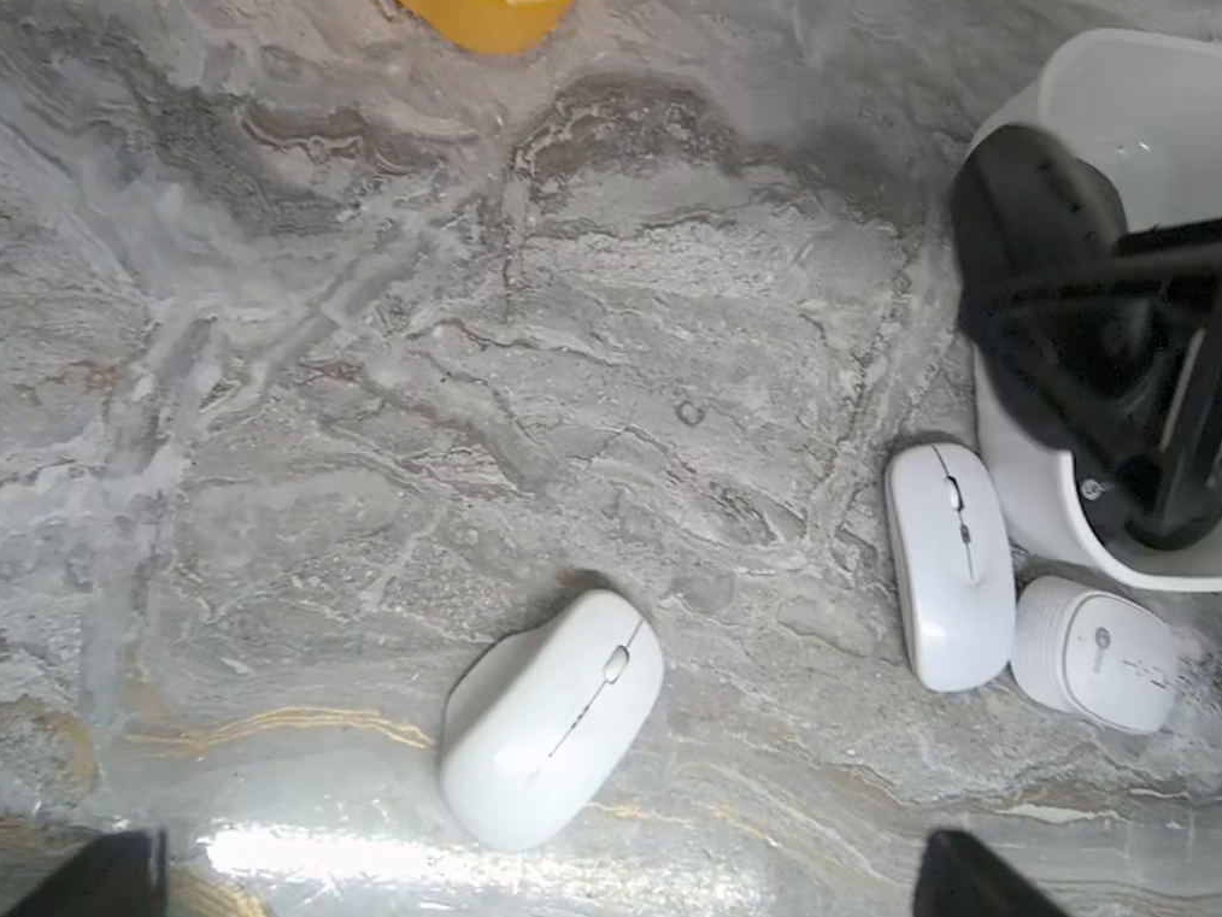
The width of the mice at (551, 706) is 68 mm.
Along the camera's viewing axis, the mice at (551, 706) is 324 mm out.
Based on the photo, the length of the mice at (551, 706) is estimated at 107 mm.
